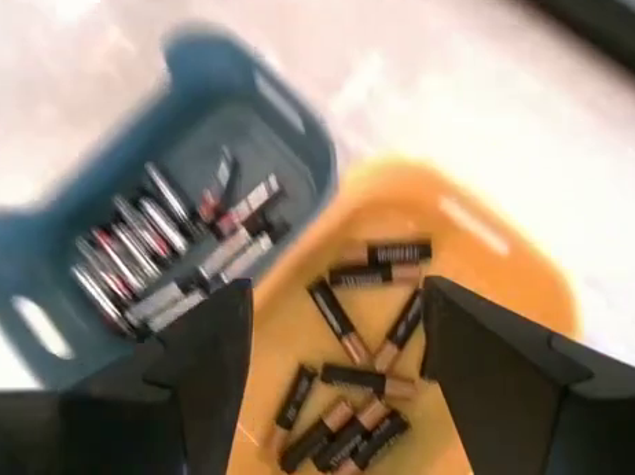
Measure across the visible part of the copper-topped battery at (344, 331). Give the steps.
True size ~ 4.5 cm
Endpoints: (314, 281), (364, 363)
Apparent size = sqrt((364 - 314)**2 + (363 - 281)**2) = 96 px
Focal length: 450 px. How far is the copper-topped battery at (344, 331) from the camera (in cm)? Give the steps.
Distance = focal length * true size / apparent size = 450 * 4.5 / 96 = 21.1 cm
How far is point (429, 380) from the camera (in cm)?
20.5
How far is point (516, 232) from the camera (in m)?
0.160
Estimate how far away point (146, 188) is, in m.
0.240
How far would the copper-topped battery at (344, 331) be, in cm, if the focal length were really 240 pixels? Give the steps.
Distance = focal length * true size / apparent size = 240 * 4.5 / 96 = 11.2 cm
